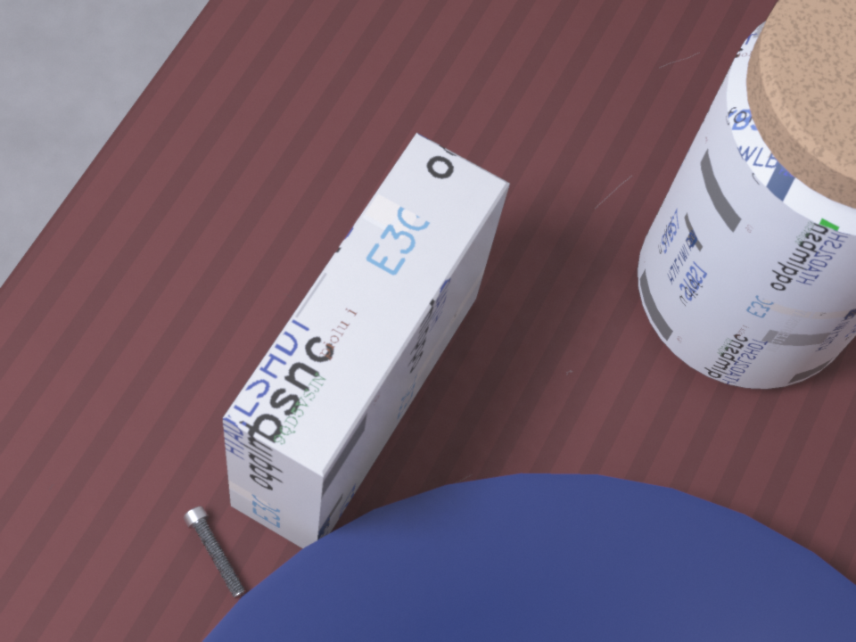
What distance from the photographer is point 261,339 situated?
0.441 meters

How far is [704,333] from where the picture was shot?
0.424 meters

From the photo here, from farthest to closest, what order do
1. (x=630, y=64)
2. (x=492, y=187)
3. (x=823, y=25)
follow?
(x=630, y=64) → (x=492, y=187) → (x=823, y=25)

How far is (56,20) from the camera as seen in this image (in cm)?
149.1

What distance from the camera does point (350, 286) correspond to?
37.0 cm

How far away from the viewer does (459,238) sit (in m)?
0.378

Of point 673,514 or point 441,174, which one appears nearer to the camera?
point 441,174

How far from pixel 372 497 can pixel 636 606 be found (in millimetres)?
78

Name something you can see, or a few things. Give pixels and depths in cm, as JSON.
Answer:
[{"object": "bolt", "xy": [214, 549], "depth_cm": 41.0}]

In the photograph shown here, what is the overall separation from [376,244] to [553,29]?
150mm

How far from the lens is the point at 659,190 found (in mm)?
473

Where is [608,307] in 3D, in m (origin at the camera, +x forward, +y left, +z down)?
(0.455, -0.054, -0.004)

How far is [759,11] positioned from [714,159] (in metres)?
0.148

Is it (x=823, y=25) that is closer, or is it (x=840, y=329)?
(x=823, y=25)

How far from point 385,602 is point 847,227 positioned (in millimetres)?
152

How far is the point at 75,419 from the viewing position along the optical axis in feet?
1.397

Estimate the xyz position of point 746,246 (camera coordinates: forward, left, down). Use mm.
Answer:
(378, -79, -19)

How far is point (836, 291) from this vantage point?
1.246 feet
